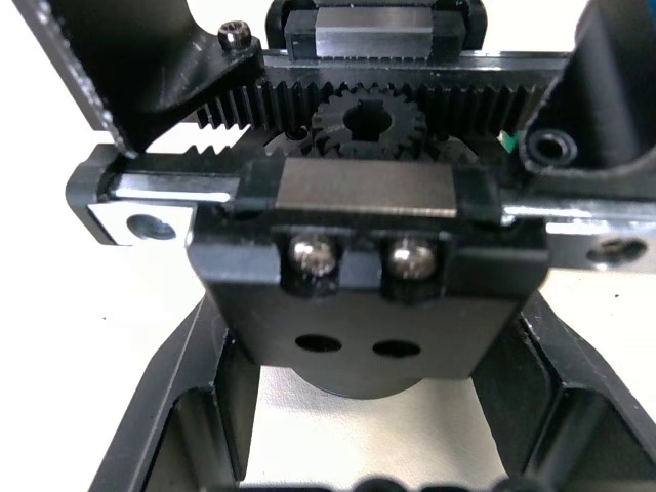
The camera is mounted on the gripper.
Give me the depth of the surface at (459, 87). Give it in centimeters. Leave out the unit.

6.5

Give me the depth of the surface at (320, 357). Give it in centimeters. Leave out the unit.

6.5

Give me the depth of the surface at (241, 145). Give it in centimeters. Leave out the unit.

7.1

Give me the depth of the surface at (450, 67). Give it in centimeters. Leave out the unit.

6.7

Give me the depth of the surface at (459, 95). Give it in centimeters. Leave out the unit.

6.6

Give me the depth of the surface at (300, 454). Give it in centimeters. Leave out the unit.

8.8

